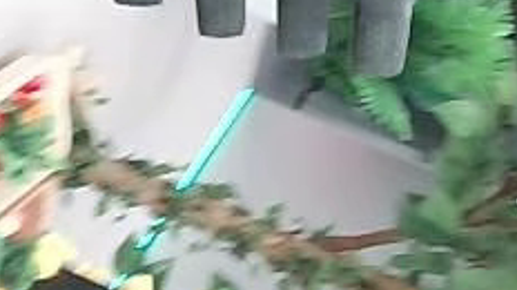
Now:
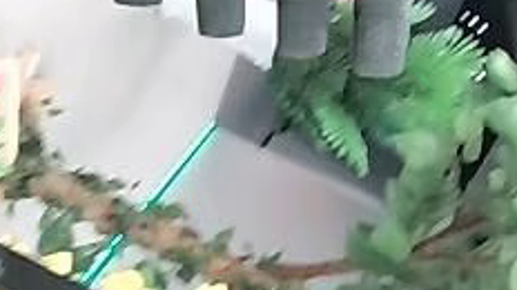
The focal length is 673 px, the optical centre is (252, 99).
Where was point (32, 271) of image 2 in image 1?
out of view
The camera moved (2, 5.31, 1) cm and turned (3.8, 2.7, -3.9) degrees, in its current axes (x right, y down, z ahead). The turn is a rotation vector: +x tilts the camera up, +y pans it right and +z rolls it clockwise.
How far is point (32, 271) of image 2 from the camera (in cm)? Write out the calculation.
Same point in image 1: out of view, so can't triangulate
Depth ≈ 48.8 cm
